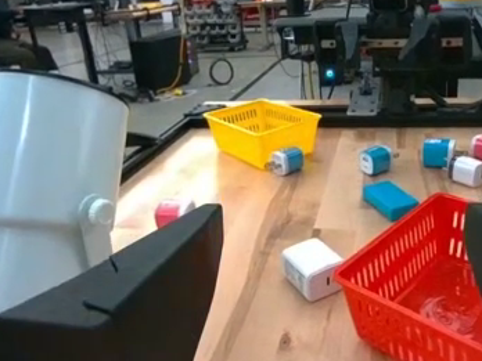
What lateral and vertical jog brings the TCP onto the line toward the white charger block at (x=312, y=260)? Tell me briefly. 0.006 metres to the left and 0.161 metres down should do it.
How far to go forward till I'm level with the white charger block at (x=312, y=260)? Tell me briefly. The white charger block at (x=312, y=260): 0.213 metres.
